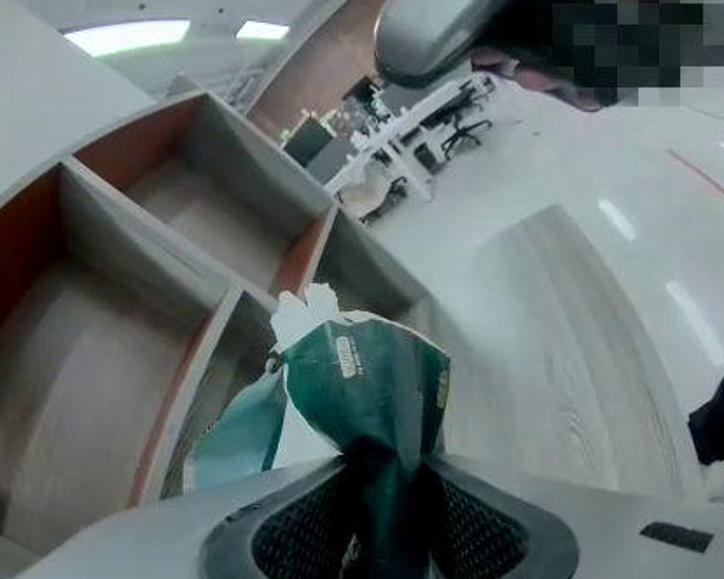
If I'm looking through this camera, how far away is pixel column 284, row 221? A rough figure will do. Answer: 494 millimeters
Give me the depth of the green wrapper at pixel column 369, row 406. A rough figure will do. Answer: 97 millimeters
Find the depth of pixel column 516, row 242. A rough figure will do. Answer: 481 millimeters
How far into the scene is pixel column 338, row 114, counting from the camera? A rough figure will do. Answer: 2457 millimeters
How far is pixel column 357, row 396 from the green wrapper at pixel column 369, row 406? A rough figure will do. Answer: 6 millimeters
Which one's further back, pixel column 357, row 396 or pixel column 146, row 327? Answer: Pixel column 146, row 327
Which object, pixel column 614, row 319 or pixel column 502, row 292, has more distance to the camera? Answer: Pixel column 502, row 292
